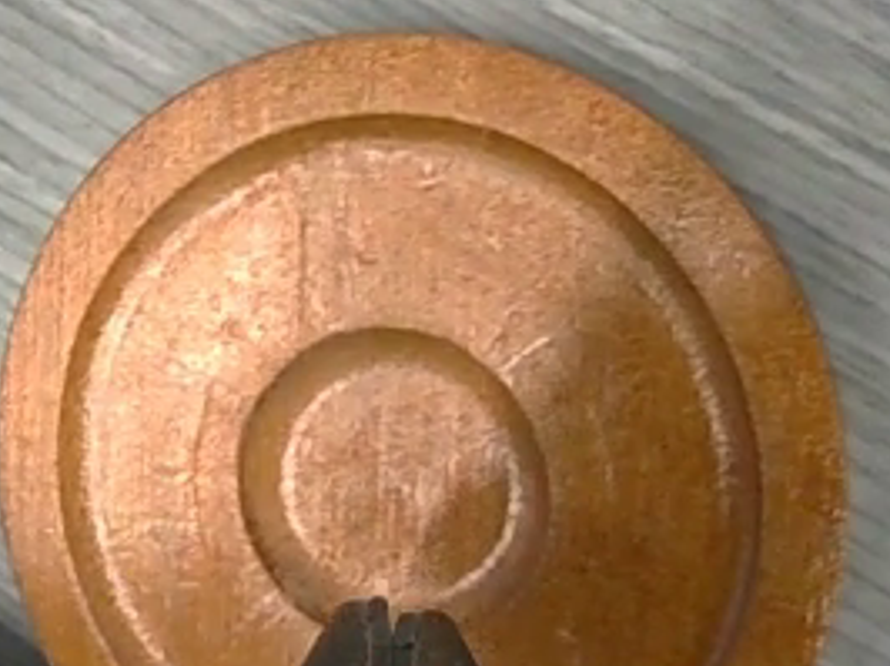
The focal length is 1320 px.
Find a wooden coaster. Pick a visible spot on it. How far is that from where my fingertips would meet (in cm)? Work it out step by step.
Where the fingertips would meet: at (391, 635), depth ≈ 14.9 cm
Wooden coaster: at (396, 319), depth ≈ 15.9 cm
Forward = object depth − fingertip depth = 15.9 − 14.9 = 1.0 cm
Right of the fingertips ≈ 0.0 cm
Down from the fingertips ≈ -3.7 cm
Distance = √(forward² + right² + down²) = √(1.0² + 0.0² + (-3.7)²) = 3.8 cm
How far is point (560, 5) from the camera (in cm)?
15.4
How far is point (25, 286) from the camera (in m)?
0.171
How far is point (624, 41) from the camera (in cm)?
15.2
